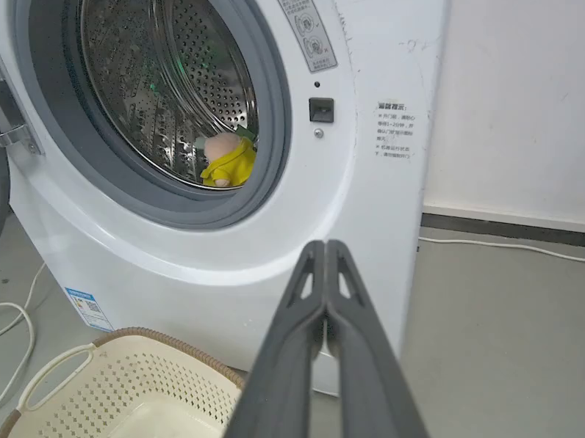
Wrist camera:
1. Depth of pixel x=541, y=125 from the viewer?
The camera is separated from pixel x=541, y=125 by 71.4cm.
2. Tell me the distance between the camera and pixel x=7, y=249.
The distance from the camera to pixel x=7, y=249 comes out to 107.0cm.
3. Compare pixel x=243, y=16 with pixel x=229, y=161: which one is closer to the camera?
Looking at pixel x=243, y=16 and pixel x=229, y=161, the camera sits closer to pixel x=243, y=16.
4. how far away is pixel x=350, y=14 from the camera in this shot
From where the picture was taken, pixel x=350, y=14 is about 26.1cm away.
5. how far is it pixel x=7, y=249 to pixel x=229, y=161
As the crow flies, pixel x=7, y=249 to pixel x=229, y=161 is 88.0cm.
